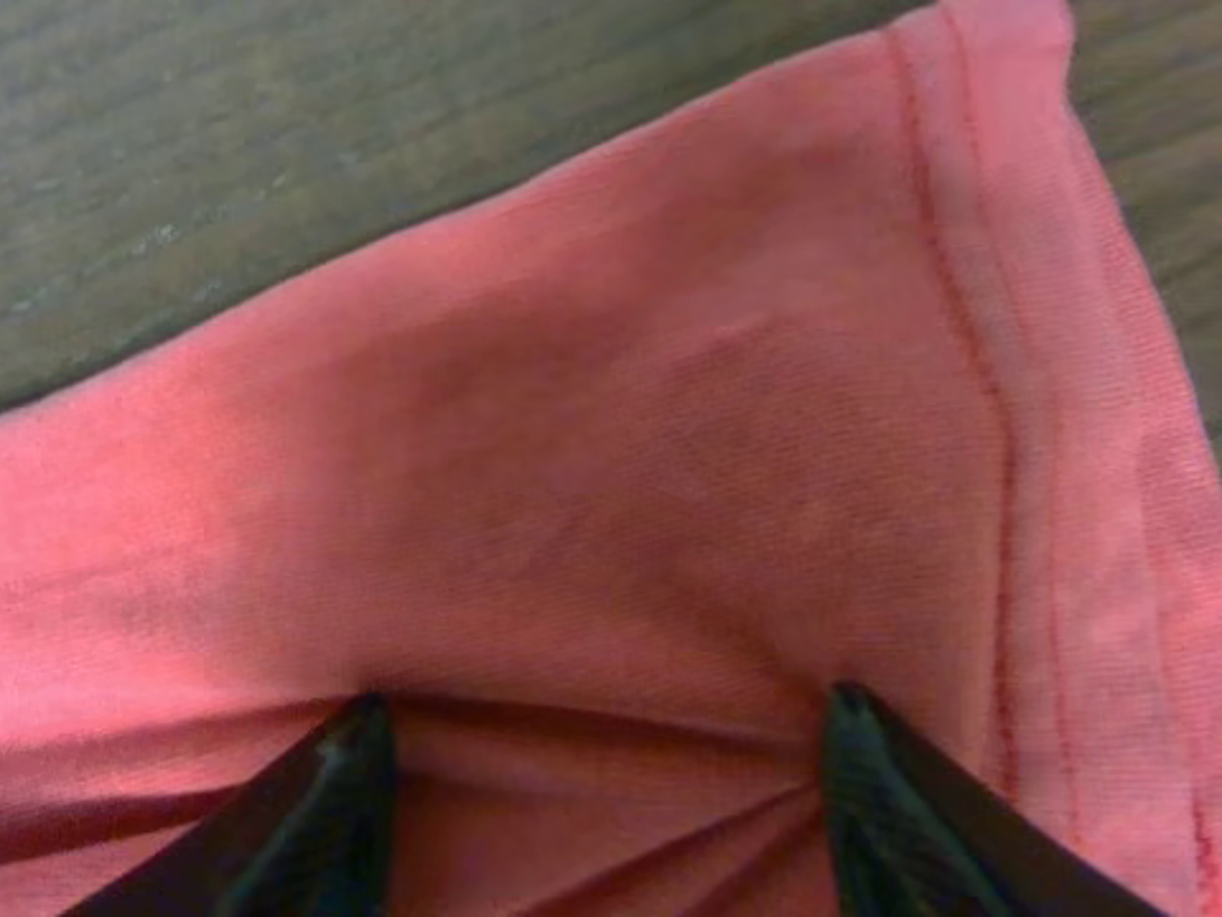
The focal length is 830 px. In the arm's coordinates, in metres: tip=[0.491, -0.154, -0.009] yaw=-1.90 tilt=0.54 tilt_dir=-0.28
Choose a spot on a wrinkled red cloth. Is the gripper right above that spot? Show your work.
Wrinkled red cloth: pixel (716, 434)
Spot straight below the gripper: (602, 752)
Error right in the picture ≈ 0.014 m
Error up in the picture ≈ 0.037 m
Picture right, in the arm's axes = (cos(yaw), sin(yaw)) = (cos(-1.90), sin(-1.90)) = (-0.323, -0.946)
Picture up, in the arm's axes = (-sin(yaw), cos(yaw)) = (0.946, -0.323)
Move = error right · picture right + error up · picture up = 0.014 · (-0.323, -0.946) + 0.037 · (0.946, -0.323) = (0.030, -0.025) m
Target = tip + move = (0.491, -0.154) + (0.030, -0.025) = (0.521, -0.179) m
Distance to move = √(0.030² + (-0.025)²) = 0.039 m
Lined up (within 0.02 m)? 0.039 ≥ 0.02, so no
